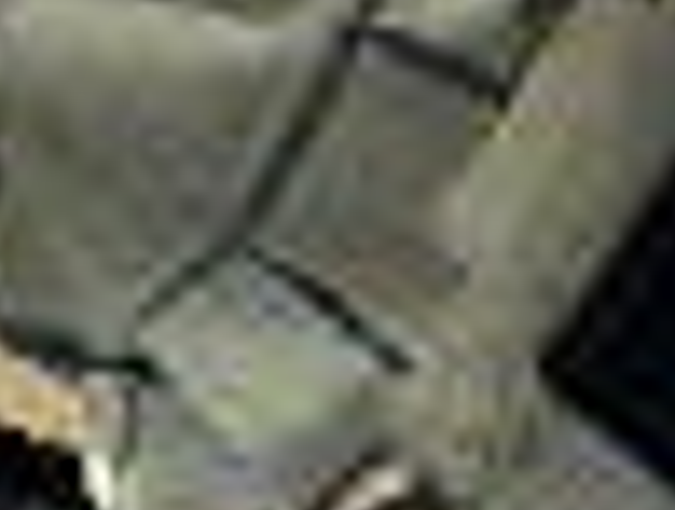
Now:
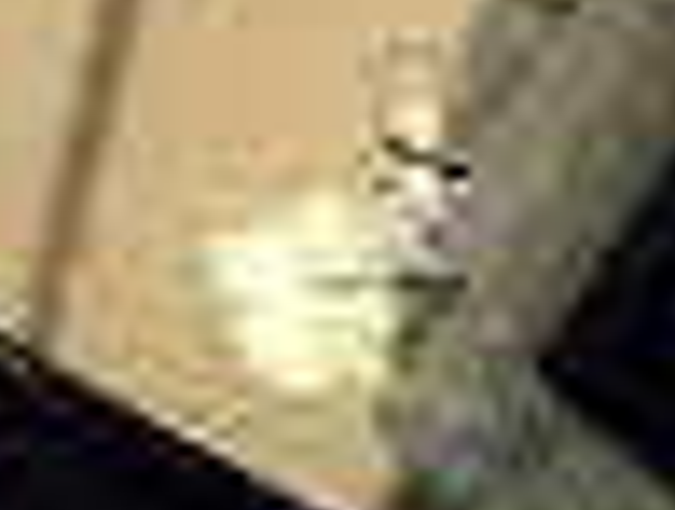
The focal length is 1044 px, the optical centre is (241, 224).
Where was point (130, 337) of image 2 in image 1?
out of view
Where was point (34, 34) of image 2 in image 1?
out of view
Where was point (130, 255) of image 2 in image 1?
out of view
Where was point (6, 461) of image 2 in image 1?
out of view
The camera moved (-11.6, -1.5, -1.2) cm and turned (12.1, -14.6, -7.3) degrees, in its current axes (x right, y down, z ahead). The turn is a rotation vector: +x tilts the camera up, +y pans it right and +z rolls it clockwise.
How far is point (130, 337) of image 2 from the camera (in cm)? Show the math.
Match in image 1: out of view, so can't triangulate
Depth ≈ 35.5 cm
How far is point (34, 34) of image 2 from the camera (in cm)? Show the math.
Match in image 1: out of view, so can't triangulate
Depth ≈ 34.8 cm
